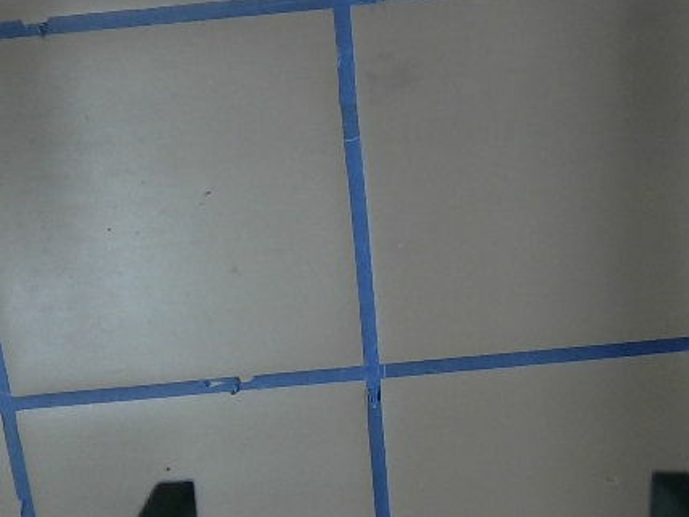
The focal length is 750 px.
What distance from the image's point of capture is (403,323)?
19.46 inches

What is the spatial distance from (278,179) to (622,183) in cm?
21.8

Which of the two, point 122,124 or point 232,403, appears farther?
point 232,403

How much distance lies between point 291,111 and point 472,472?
0.276 m

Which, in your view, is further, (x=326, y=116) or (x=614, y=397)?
(x=614, y=397)

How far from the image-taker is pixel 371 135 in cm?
46.2

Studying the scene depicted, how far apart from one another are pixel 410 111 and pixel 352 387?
0.615 feet

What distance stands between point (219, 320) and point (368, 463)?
0.470 feet

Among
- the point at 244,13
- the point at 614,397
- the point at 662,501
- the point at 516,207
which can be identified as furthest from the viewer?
the point at 614,397

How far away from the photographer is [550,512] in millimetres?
530

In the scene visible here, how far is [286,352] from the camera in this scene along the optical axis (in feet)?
1.642

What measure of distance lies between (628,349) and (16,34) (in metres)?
0.437

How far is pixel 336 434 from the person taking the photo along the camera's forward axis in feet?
1.693

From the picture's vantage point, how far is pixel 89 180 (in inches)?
18.58

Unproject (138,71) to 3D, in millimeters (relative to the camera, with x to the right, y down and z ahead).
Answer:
(-125, -114, 454)

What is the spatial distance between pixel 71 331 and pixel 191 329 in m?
0.079

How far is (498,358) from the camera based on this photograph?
50.0 centimetres

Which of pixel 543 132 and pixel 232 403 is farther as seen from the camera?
pixel 232 403

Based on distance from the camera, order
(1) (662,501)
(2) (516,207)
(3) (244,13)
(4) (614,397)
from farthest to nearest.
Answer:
(4) (614,397)
(2) (516,207)
(3) (244,13)
(1) (662,501)

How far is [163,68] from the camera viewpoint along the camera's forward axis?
17.84 inches

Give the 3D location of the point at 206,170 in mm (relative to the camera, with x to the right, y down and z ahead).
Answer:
(-87, -55, 469)

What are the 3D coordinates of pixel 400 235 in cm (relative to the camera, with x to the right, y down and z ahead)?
(3.6, -1.5, 47.8)

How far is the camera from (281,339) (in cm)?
49.8
